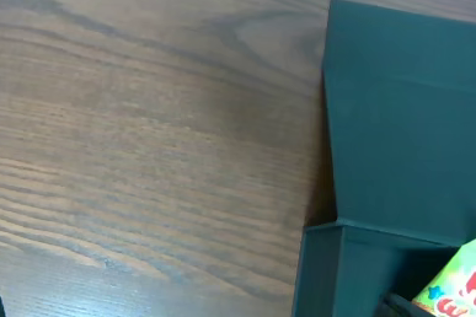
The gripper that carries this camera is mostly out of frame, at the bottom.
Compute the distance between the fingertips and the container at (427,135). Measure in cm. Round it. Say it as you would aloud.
Thirty-five centimetres
